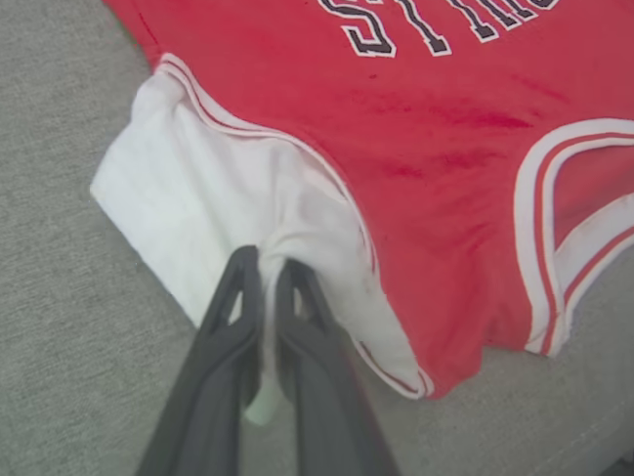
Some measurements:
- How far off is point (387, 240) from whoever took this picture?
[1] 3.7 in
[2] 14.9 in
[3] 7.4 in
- [3] 7.4 in
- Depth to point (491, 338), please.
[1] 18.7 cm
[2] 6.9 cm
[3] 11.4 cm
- [1] 18.7 cm
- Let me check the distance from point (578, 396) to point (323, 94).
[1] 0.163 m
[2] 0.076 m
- [1] 0.163 m
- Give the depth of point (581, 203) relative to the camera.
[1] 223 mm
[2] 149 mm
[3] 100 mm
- [1] 223 mm
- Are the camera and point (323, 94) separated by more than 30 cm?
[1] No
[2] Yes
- [1] No
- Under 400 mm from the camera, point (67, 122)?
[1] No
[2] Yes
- [2] Yes
